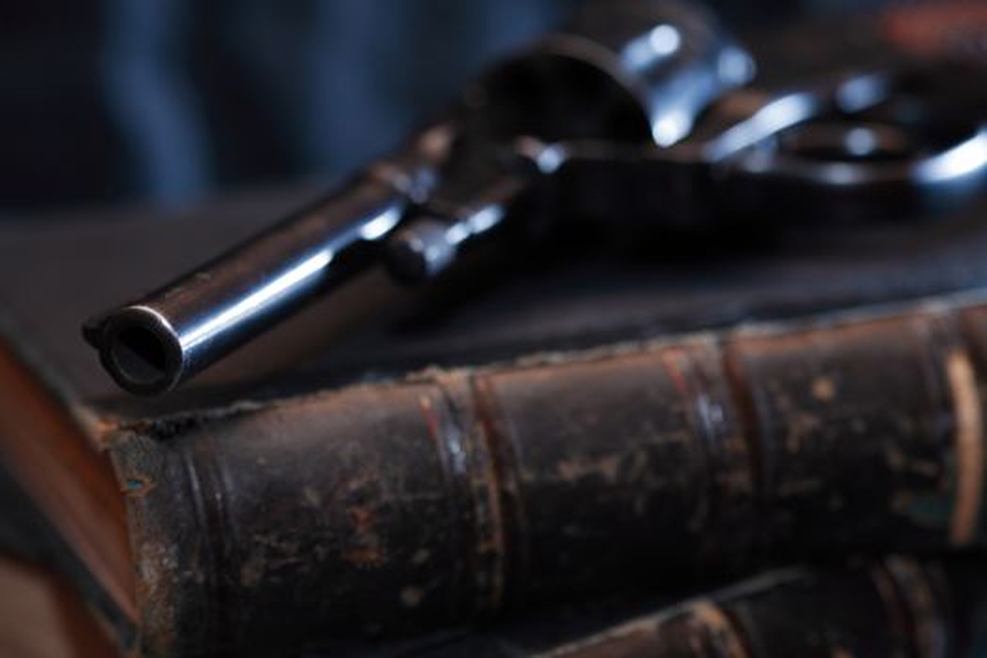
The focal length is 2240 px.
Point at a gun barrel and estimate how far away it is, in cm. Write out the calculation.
Pixel: (245, 290)
Edge pixels: (109, 369), (403, 196)
Size in the image = sqrt((403 - 109)**2 + (369 - 196)**2) = 341 px
Real size ~ 6.0 cm
Distance = focal length * real size / size in the image = 2240 * 6.0 / 341 = 39.4 cm
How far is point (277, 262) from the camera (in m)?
0.404
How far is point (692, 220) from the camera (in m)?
0.503
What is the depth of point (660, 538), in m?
0.434
